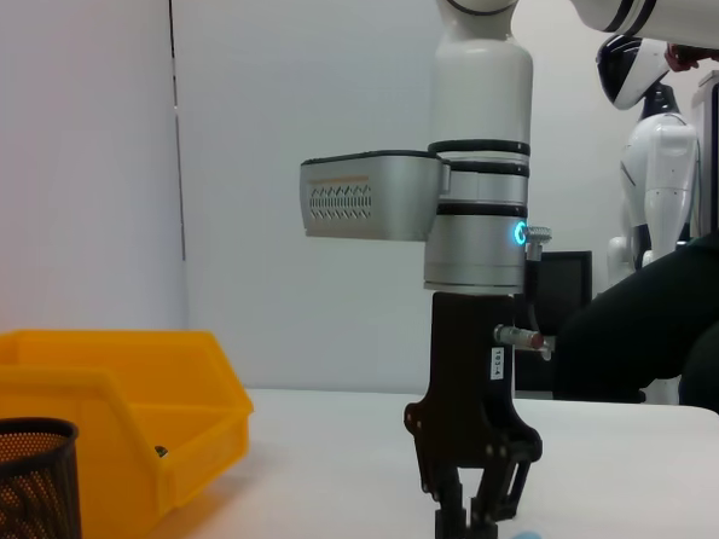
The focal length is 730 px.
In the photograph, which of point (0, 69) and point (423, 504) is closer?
point (423, 504)

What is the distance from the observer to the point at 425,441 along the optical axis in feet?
1.342

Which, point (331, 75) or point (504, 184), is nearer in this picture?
point (504, 184)

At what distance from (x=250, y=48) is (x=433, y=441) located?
1.930 feet

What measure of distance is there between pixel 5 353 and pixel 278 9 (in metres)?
0.475

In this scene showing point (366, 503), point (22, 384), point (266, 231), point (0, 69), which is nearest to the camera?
point (22, 384)

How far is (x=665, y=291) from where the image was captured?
1095mm

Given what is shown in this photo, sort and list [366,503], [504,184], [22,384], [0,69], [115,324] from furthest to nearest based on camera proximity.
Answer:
[115,324]
[0,69]
[366,503]
[22,384]
[504,184]

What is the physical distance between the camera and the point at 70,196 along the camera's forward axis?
0.700 meters

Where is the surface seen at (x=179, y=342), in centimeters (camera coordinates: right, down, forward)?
(-14.2, 5.8, 58.0)

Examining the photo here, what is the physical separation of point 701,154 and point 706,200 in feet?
0.376

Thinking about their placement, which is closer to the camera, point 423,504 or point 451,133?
point 451,133

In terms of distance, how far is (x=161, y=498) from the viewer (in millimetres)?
451

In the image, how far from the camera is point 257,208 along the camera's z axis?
86.8 cm

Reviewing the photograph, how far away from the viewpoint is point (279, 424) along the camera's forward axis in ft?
2.397

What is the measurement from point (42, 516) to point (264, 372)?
534 mm

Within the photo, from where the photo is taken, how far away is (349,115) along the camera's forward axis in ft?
2.715

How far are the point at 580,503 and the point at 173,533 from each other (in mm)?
279

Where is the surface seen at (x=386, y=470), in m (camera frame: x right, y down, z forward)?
(0.021, 0.162, 0.594)

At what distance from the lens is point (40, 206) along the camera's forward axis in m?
0.659

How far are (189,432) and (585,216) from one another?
2137 millimetres

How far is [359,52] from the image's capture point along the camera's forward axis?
0.818 metres

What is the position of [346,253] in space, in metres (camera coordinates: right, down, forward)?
(-0.015, -0.019, 0.844)
